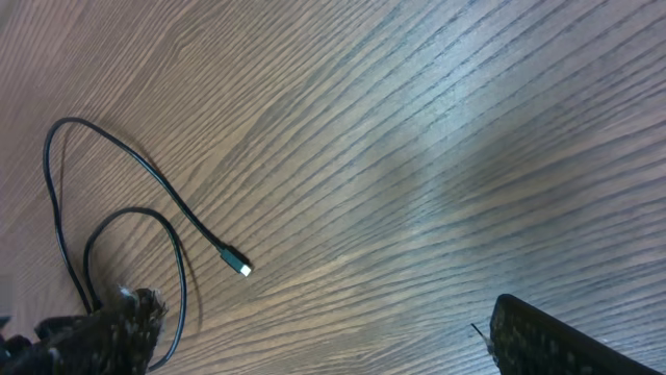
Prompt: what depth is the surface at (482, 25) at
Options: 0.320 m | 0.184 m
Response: 0.184 m

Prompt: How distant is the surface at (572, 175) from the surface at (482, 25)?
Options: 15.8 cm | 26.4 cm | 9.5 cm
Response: 9.5 cm

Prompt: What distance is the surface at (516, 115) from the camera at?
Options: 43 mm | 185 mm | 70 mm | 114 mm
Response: 185 mm

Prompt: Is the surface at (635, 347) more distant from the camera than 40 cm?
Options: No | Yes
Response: No

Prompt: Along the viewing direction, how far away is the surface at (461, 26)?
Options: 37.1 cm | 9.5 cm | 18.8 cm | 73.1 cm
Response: 18.8 cm

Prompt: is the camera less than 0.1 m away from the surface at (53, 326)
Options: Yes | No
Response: No

